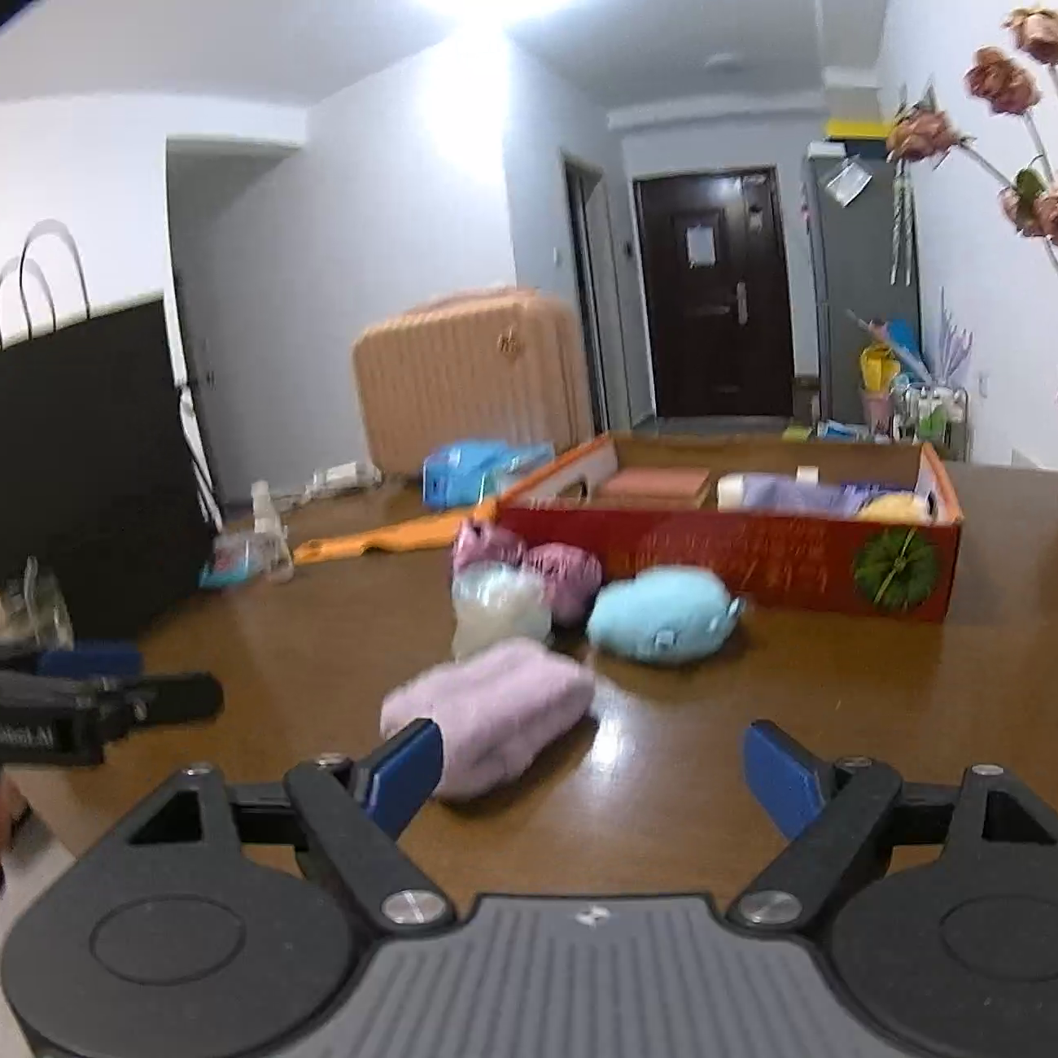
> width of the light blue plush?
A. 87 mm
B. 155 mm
A
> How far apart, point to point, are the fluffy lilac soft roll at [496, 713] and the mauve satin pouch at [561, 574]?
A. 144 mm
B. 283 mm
A
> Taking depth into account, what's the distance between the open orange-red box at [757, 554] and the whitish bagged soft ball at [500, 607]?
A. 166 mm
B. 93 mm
A
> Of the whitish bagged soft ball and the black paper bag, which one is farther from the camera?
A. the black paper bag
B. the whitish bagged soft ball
A
